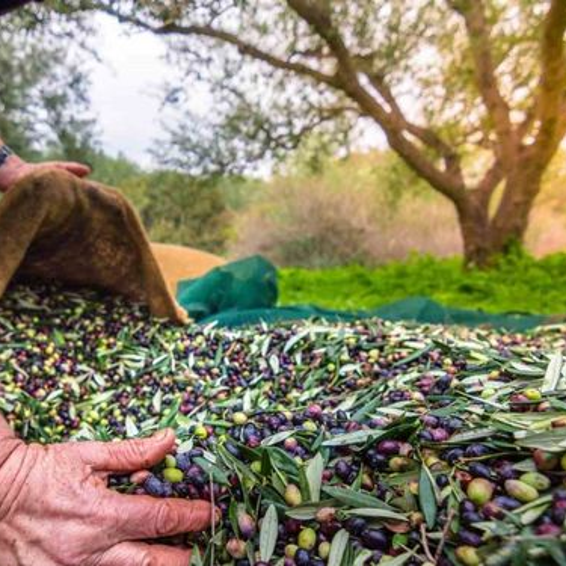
how wide the tree trunk at (x=503, y=221) is? Tell me briefly. Answer: Best guess: 52 cm.
